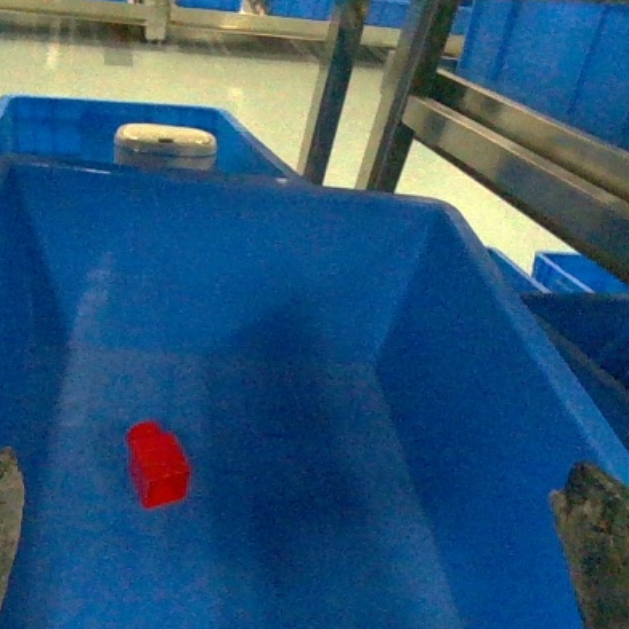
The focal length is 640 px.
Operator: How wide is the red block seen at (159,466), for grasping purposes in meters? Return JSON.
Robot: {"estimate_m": 0.044}
